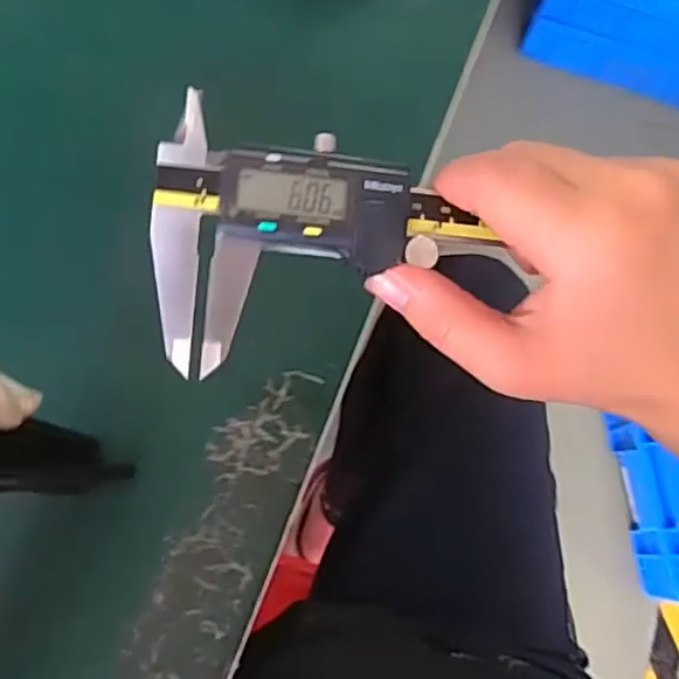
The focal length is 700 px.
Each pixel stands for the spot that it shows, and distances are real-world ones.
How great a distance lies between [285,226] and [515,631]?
15.97 inches

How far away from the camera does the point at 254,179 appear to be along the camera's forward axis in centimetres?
21.0

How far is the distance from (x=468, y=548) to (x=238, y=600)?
9.21 inches

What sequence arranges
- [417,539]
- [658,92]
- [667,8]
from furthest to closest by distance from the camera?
[658,92], [667,8], [417,539]

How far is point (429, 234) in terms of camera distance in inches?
9.04

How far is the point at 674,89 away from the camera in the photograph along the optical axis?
120.7 cm

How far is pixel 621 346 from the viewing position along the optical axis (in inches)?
8.57

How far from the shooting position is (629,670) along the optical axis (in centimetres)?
101.9

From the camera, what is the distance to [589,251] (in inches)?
7.93

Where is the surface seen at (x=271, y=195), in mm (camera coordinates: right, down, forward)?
(-21, -45, 211)

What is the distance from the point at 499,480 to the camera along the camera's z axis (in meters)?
0.54

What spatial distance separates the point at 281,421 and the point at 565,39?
1.08m

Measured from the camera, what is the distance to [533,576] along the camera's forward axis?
536mm

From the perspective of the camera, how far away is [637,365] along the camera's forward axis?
0.22 m

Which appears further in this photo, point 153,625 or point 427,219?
point 153,625

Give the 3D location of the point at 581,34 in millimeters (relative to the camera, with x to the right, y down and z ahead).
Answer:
(411, -522, 1163)

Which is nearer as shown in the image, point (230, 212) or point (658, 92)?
point (230, 212)

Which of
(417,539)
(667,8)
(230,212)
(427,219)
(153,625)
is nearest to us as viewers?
(230,212)

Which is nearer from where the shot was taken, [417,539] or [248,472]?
[248,472]

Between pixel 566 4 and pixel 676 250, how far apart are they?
42.98 inches

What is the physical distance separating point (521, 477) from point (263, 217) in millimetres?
399

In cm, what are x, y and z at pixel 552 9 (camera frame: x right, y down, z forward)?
(35.6, -55.4, 113.7)

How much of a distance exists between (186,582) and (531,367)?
205mm
